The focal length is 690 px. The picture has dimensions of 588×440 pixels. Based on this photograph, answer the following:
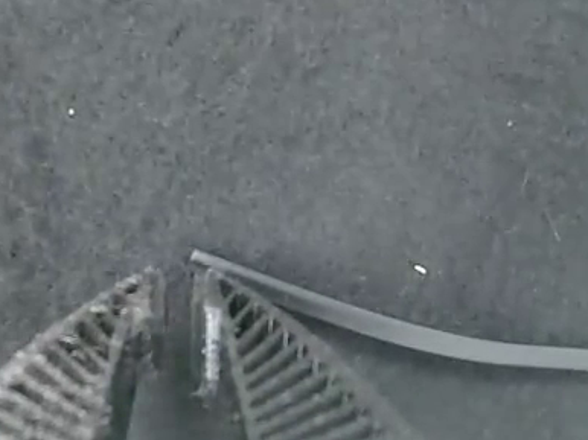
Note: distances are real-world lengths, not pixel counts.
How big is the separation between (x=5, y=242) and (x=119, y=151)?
0.096 feet

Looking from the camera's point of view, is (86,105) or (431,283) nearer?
(86,105)

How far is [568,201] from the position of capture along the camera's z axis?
0.17 metres

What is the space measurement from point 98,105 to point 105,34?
15 millimetres

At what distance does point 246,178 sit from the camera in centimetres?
14.6

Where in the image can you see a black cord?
(422,340)

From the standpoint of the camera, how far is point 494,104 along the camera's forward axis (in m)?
0.17

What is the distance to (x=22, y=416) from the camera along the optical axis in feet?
0.29

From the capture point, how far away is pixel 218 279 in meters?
0.13

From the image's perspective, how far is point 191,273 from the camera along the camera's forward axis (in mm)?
141

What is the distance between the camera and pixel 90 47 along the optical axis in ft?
0.46

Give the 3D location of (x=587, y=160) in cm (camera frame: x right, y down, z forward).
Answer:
(6.9, -1.4, 17.4)

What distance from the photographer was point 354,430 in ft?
0.31

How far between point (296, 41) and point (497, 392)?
0.289ft

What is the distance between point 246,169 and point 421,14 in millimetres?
57

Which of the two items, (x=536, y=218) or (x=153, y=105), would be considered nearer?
(x=153, y=105)

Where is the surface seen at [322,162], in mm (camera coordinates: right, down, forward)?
(6, -13, 151)

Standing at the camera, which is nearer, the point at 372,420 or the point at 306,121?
the point at 372,420
